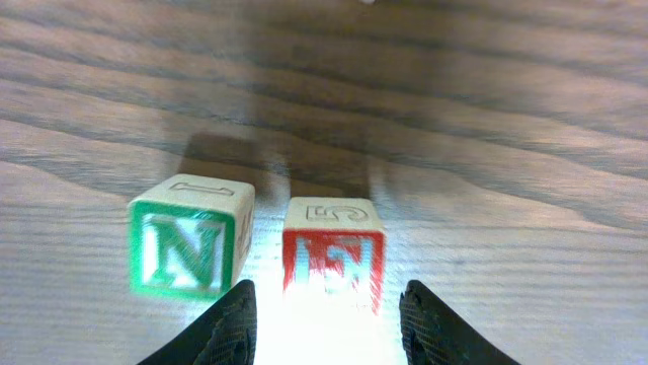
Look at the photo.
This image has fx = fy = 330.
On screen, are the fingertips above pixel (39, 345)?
Yes
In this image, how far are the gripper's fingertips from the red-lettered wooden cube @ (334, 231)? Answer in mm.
About 20mm
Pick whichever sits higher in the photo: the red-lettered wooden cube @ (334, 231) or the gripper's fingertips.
The red-lettered wooden cube @ (334, 231)
